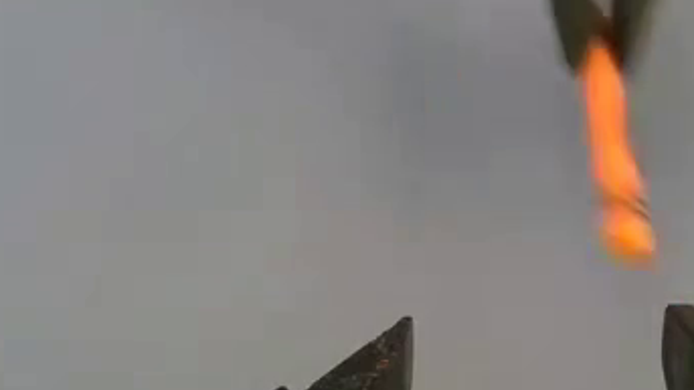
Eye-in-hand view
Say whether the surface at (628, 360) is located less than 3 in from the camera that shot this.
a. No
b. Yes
a. No
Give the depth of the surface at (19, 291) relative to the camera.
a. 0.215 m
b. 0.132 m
a. 0.215 m
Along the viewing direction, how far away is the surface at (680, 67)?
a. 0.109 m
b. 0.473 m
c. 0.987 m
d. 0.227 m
d. 0.227 m
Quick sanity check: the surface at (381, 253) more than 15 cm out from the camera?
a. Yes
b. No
a. Yes
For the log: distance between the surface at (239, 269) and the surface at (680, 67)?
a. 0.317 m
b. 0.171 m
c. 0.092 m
b. 0.171 m
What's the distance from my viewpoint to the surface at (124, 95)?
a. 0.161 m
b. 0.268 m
b. 0.268 m
